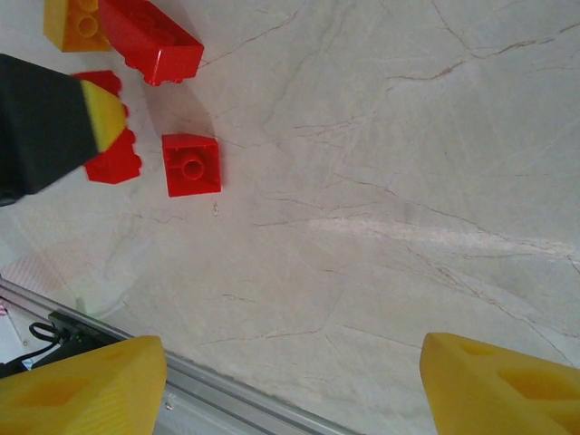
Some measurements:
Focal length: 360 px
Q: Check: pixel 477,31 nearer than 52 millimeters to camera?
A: nope
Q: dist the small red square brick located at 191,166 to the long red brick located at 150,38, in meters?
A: 0.071 meters
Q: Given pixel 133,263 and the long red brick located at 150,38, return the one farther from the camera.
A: pixel 133,263
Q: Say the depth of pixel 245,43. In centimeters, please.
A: 18.2 centimeters
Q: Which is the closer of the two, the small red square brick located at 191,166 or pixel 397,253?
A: pixel 397,253
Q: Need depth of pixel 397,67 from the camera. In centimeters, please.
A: 14.9 centimeters
